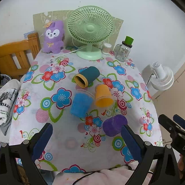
Is the dark teal cup near <87, 76> nearer the camera than the flower-patterned bench near <59, 128>, or is it the reverse? flower-patterned bench
Estimate the camera's range to the purple plush toy near <53, 37>. Answer in inches. Just the number. 16.2
What's the camera's distance to the purple cup near <114, 125>? Answer in inches. Just the number. 9.3
Does the spot at <99, 114> or the spot at <76, 59> sit farther from the camera? spot at <76, 59>
How far does the camera sit from the green fan near <90, 30>? Answer in inches. Just the number. 12.5
What's the camera depth reading for the blue cup near <81, 104>? Answer in inches. Just the number. 10.8
